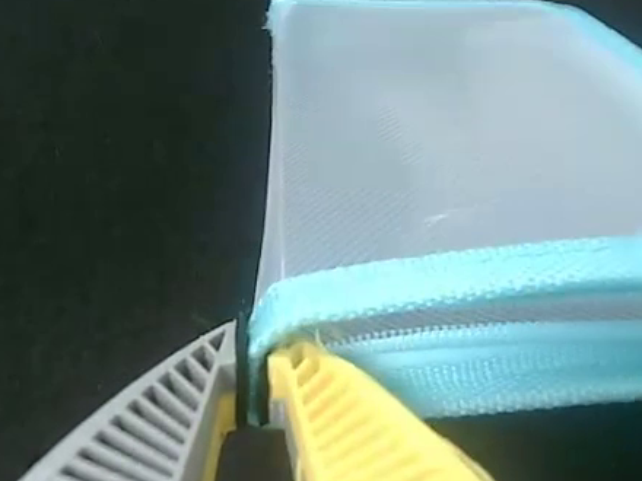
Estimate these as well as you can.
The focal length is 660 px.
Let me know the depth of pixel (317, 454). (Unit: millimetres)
94 millimetres from the camera.
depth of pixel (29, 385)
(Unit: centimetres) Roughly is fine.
22 centimetres from the camera.
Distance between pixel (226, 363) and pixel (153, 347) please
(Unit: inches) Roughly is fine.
I'd say 5 inches.
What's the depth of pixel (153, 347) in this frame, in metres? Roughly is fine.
0.22 metres.
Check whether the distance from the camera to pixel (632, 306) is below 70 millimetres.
Nope.
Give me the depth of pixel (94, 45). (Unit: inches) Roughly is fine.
About 13 inches.
